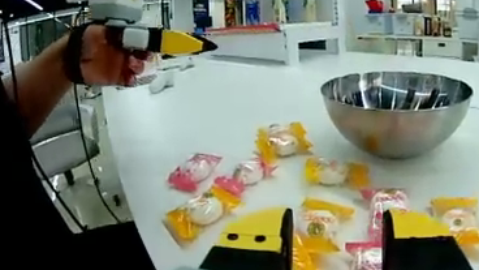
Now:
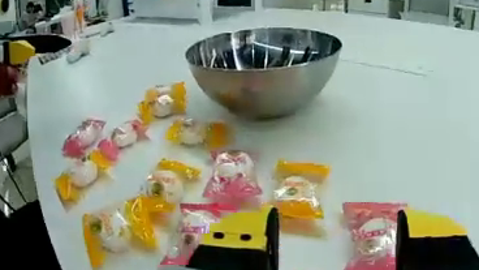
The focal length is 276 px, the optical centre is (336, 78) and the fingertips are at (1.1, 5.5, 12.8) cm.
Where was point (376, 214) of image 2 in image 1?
out of view
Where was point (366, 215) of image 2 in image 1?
out of view
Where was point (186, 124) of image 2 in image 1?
[323, 163]
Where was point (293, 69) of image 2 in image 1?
[433, 112]
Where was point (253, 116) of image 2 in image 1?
[388, 156]
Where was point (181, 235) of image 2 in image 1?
out of view
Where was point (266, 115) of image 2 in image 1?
[401, 155]
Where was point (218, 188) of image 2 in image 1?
[378, 226]
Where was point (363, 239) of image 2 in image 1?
out of view
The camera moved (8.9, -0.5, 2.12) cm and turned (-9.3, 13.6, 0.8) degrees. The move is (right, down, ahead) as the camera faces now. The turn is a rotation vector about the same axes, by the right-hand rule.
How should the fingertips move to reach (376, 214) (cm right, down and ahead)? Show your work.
In image 1: out of view, so can't triangulate
Depth by eye ≈ 18.8 cm
Right of the camera ≈ 3.1 cm
Down from the camera ≈ 10.2 cm
Offset = (right, down, depth) - fingertips = (3.1, 10.2, 18.8) - (1.1, 5.5, 12.8) = (2.0, 4.7, 6.0) cm
Would the fingertips close on that exact spot? no
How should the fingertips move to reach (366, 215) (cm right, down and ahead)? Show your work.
In image 1: out of view, so can't triangulate
Depth by eye ≈ 18.7 cm
Right of the camera ≈ 2.3 cm
Down from the camera ≈ 10.3 cm
Offset = (right, down, depth) - fingertips = (2.3, 10.3, 18.7) - (1.1, 5.5, 12.8) = (1.2, 4.8, 5.9) cm
Would the fingertips close on that exact spot? no
